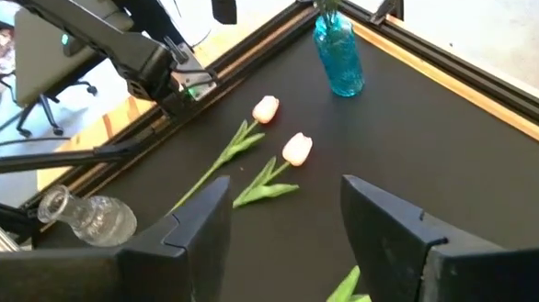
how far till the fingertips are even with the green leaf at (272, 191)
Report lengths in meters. About 0.270 meters, forward only.
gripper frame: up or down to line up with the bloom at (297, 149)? The gripper should go down.
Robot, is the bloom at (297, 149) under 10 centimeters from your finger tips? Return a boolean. false
